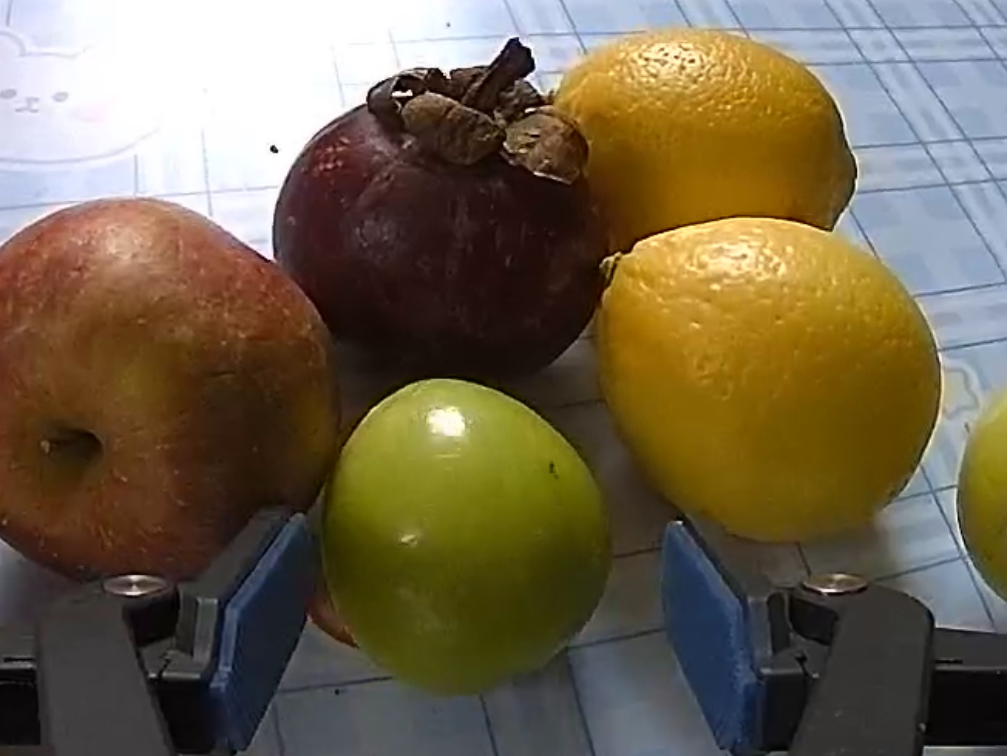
Out of the green fruit seen at [465, 520] and the lemon seen at [765, 359], the wider one in real life is the lemon.
Sliding the green fruit seen at [465, 520] over to the lemon seen at [765, 359] would move it in the image in this vertical direction: up.
Compared with the lemon seen at [765, 359], the green fruit seen at [465, 520] sits to the left in the photo.
